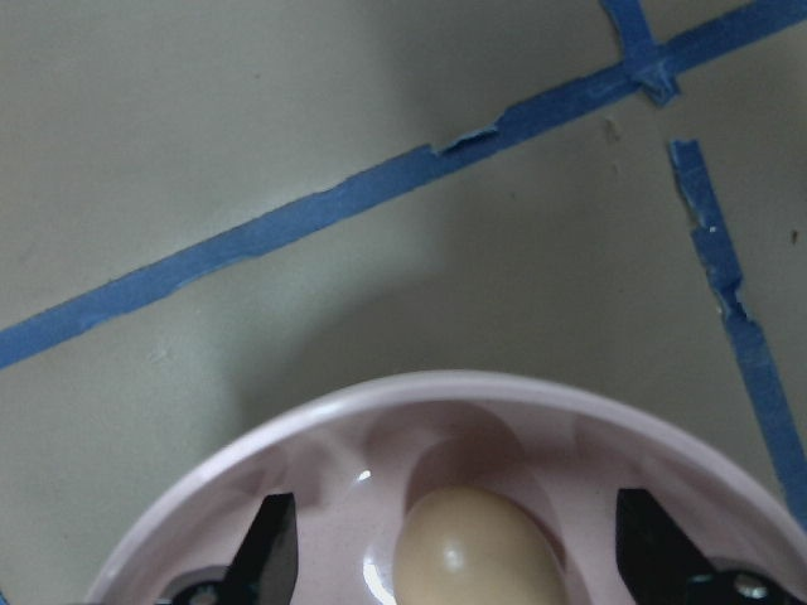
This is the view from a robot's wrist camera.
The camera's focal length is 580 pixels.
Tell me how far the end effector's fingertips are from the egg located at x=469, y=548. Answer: 2 cm
